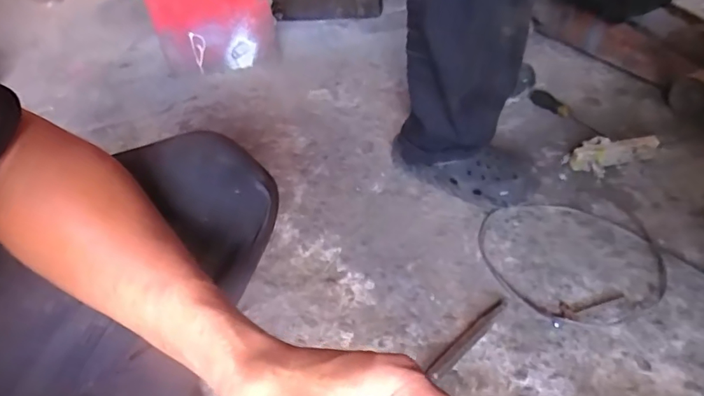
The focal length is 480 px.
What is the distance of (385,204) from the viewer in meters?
0.83

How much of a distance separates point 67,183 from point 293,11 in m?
1.26

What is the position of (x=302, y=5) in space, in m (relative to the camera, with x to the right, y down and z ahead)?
(-0.151, -0.583, 1.445)

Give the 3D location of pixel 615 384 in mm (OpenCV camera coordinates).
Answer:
(309, 220, 561)

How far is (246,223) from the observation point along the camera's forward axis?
0.39m

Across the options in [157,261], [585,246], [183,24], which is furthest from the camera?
[183,24]

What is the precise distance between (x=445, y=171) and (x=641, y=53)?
632mm

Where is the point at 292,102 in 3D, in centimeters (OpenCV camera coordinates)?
(-14.2, -22.9, 114.0)

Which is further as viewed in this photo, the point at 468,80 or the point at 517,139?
the point at 517,139

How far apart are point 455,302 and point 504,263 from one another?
0.343ft

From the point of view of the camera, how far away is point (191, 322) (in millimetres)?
266

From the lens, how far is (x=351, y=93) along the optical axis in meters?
1.13

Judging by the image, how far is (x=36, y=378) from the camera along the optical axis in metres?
0.35

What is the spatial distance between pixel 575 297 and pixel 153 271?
57.3cm

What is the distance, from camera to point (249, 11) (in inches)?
46.89

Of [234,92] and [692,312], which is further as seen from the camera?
[234,92]

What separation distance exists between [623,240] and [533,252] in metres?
0.14

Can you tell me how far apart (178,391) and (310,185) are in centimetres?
43.2

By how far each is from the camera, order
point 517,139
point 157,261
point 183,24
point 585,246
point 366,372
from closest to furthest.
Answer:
point 366,372
point 157,261
point 585,246
point 517,139
point 183,24

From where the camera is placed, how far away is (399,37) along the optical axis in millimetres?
1297

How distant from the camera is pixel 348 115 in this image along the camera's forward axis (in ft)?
3.49

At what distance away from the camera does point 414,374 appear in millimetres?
231

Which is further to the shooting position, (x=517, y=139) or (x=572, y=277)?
(x=517, y=139)
